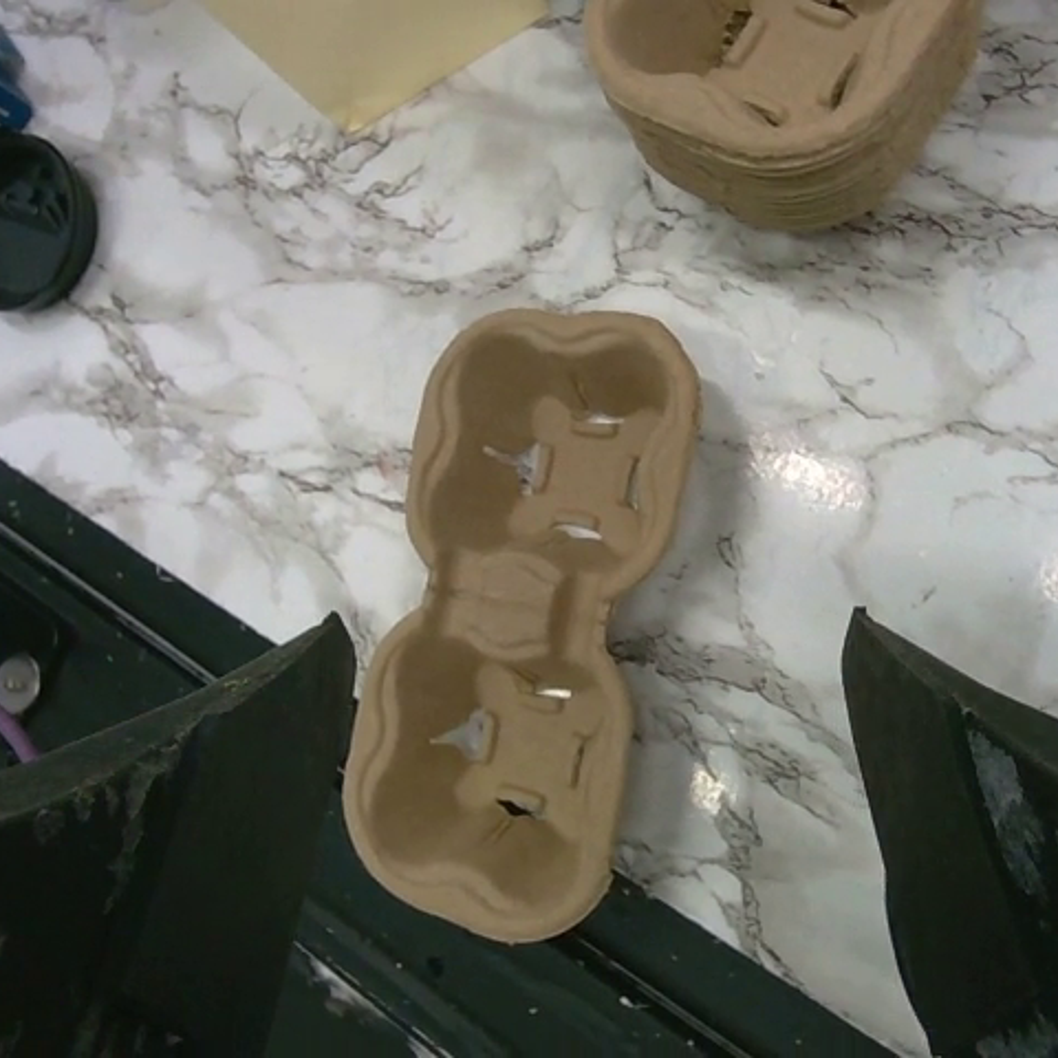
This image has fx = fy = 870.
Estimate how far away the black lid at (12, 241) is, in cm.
45.0
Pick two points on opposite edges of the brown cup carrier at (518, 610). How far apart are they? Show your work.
Physical size ≈ 21.0 cm
Edge pixels: (458, 925), (576, 315)
Size in the image = √((576 − 458)² + (925 − 315)²) = 621 px
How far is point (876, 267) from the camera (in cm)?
31.4
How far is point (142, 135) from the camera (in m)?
0.448
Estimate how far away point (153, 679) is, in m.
0.399
